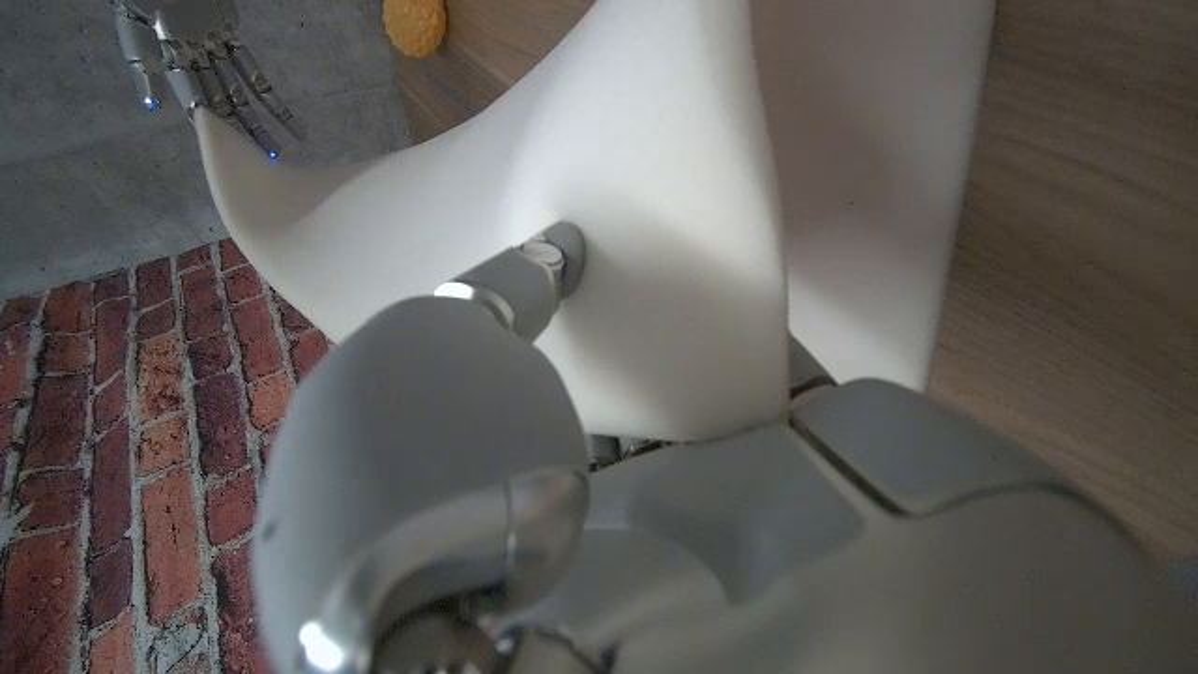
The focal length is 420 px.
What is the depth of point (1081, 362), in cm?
20.6
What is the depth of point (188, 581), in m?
0.501
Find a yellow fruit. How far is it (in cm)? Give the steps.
Position in the image: (425, 30)
Edge pixels: (386, 29), (444, 29)
Size in pixels = 444 - 386 = 58 px
Physical size: about 8.1 cm
Depth = focal length * physical size / size in pixels = 420 * 8.1 / 58 = 58.7 cm
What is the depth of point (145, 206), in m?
0.843
